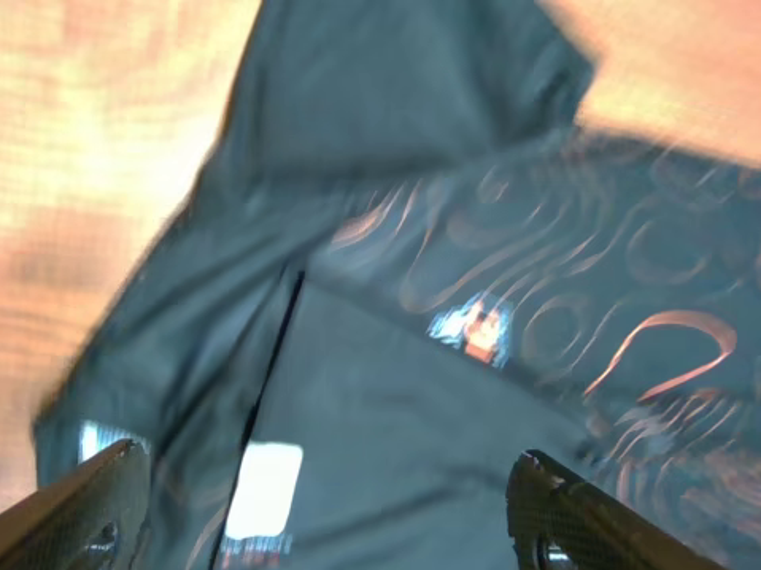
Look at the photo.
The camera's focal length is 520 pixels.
1. Are my finger tips less than 300 mm off from the white label at <272, 459>?
(A) No
(B) Yes
(B) Yes
2. What is the lateral distance, with direction, from the gripper tips to the dark garment at <451, 285>?
(A) left by 66 mm
(B) right by 66 mm
(B) right by 66 mm
3. Along the approach axis only, how far from the fingertips to the dark garment at <451, 285>?
(A) 595 mm
(B) 183 mm
(C) 271 mm
(D) 401 mm
(B) 183 mm
